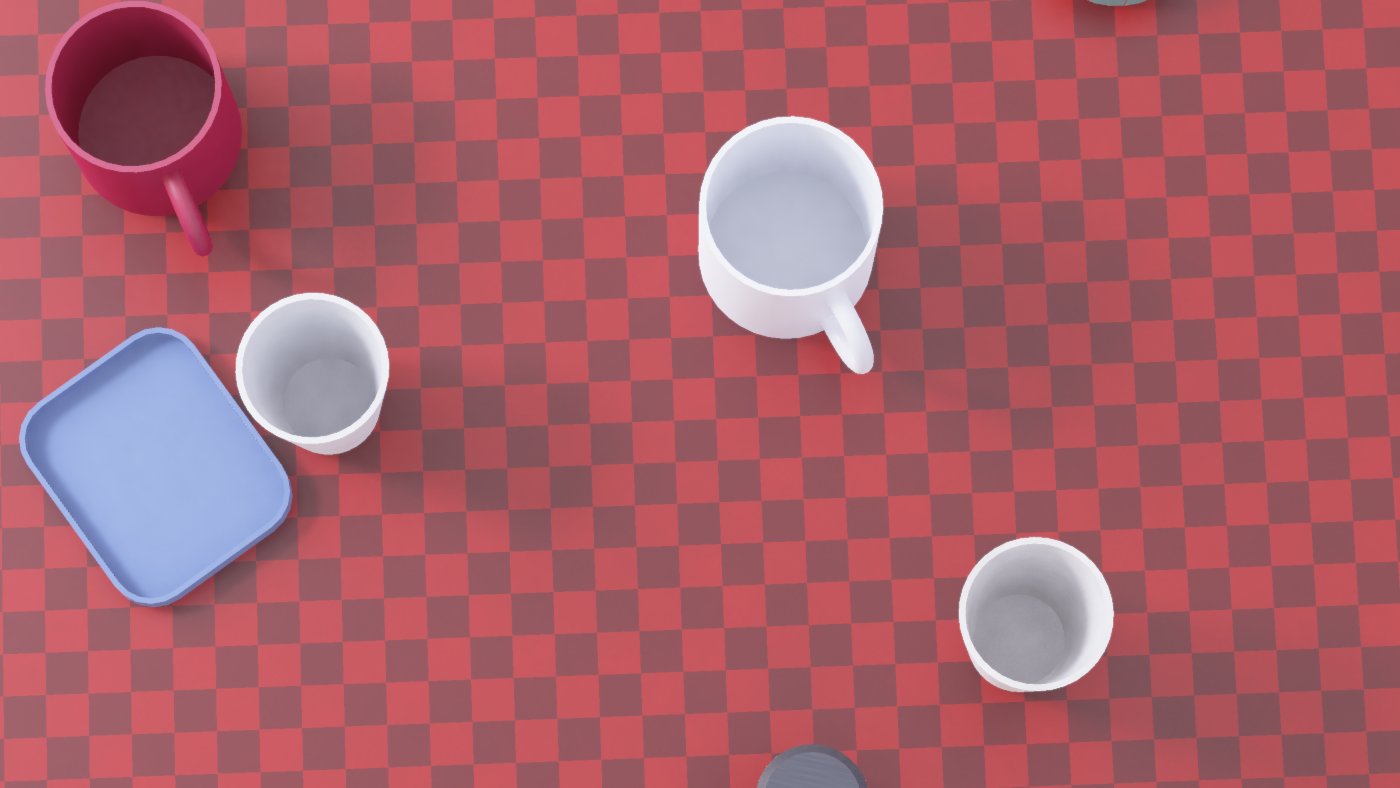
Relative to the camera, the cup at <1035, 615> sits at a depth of 7.2 ft.
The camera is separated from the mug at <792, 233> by 7.3 ft.
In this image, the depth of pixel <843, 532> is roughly 7.2 ft.
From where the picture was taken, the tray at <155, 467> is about 7.2 ft away.
